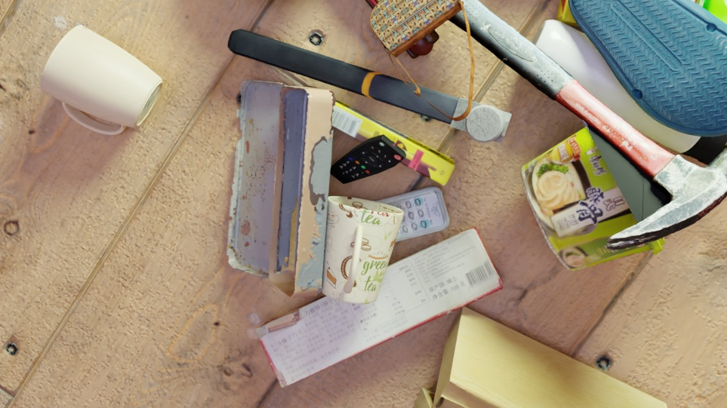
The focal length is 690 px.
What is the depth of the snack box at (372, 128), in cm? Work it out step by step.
Endpoints: (332, 111), (451, 174)
Actual span ≈ 14.5 cm
Apparent span = sqrt((451 - 332)^2 + (174 - 111)^2) = 135 px
Distance from the camera = focal length * actual span / apparent span = 690 * 14.5 / 135 = 74.1 cm
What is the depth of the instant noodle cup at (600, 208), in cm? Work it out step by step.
Endpoints: (574, 132), (656, 253)
Actual span ≈ 14.6 cm
Apparent span = sqrt((656 - 574)^2 + (253 - 132)^2) = 146 px
Distance from the camera = focal length * actual span / apparent span = 690 * 14.6 / 146 = 69.0 cm
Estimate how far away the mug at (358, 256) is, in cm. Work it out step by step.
Endpoints: (361, 198), (361, 303)
Actual span ≈ 10.6 cm
Apparent span = 303 - 198 = 105 px
Distance from the camera = focal length * actual span / apparent span = 690 * 10.6 / 105 = 69.7 cm
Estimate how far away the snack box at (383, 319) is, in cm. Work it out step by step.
Endpoints: (268, 360), (490, 258)
Actual span ≈ 27.2 cm
Apparent span = sqrt((490 - 268)^2 + (360 - 258)^2) = 244 px
Distance from the camera = focal length * actual span / apparent span = 690 * 27.2 / 244 = 76.9 cm
